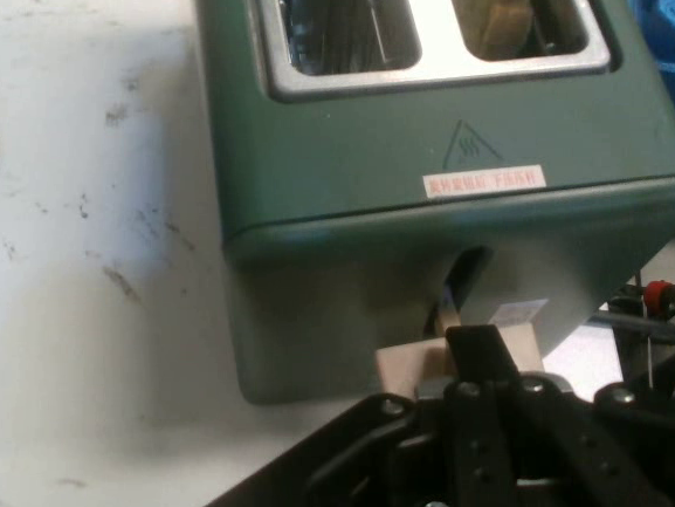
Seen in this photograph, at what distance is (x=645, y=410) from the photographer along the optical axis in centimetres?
13.3

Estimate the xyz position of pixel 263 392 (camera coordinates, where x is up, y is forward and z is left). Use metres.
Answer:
(-0.054, 0.274, 0.028)

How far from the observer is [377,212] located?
0.557 feet

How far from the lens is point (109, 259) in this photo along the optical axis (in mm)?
327

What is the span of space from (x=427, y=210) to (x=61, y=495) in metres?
0.201

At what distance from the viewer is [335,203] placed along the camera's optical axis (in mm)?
168

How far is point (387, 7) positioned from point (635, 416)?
0.140 meters

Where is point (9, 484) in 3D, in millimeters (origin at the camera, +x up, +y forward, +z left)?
(-90, 282, 128)

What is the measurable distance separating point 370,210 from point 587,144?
6.0 centimetres

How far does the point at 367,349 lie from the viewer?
9.53 inches

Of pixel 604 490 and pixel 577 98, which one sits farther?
pixel 577 98

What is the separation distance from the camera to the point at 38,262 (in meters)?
0.324

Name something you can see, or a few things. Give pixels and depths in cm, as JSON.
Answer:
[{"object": "toast", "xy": [507, 11], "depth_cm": 21.7}]

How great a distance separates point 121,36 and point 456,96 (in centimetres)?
25.9

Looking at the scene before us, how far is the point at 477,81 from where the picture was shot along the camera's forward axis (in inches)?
7.37

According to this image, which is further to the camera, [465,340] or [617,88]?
[617,88]

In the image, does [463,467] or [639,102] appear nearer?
[463,467]

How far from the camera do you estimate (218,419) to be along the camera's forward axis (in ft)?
0.981
